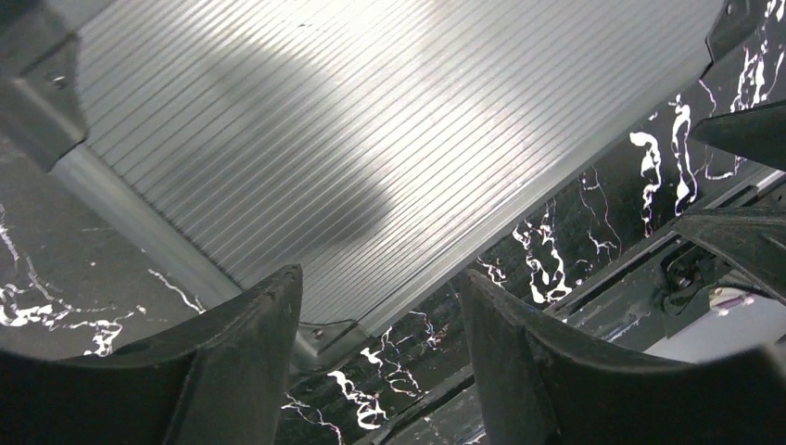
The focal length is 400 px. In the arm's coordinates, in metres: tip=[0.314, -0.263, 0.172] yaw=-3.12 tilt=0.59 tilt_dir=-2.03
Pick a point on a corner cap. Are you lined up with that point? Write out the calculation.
Corner cap: at (320, 336)
Spot straight below the gripper: (349, 226)
Error right in the image ≈ -0.017 m
Error up in the image ≈ -0.058 m
Image right, in the arm's axes = (cos(yaw), sin(yaw)) = (cos(-3.12), sin(-3.12)) = (-1.000, -0.022)
Image up, in the arm's axes = (-sin(yaw), cos(yaw)) = (0.022, -1.000)
Move = error right × image right + error up × image up = -0.017 × (-1.000, -0.022) + (-0.058) × (0.022, -1.000) = (0.016, 0.058) m
Target = tip + move = (0.314, -0.263) + (0.016, 0.058) = (0.330, -0.205) m
Length of the move = √(0.016² + 0.058²) = 0.060 m
Lined up (within 0.02 m)? 0.060 ≥ 0.02, so no
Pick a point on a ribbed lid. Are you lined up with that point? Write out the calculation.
Ribbed lid: at (371, 120)
Spot straight below the gripper: (349, 226)
Error right in the image ≈ 0.012 m
Error up in the image ≈ 0.050 m
Image right, in the arm's axes = (cos(yaw), sin(yaw)) = (cos(-3.12), sin(-3.12)) = (-1.000, -0.022)
Image up, in the arm's axes = (-sin(yaw), cos(yaw)) = (0.022, -1.000)
Move = error right × image right + error up × image up = 0.012 × (-1.000, -0.022) + 0.050 × (0.022, -1.000) = (-0.011, -0.050) m
Target = tip + move = (0.314, -0.263) + (-0.011, -0.050) = (0.303, -0.313) m
Length of the move = √((-0.011)² + (-0.050)²) = 0.051 m
Lined up (within 0.02 m)? 0.051 ≥ 0.02, so no
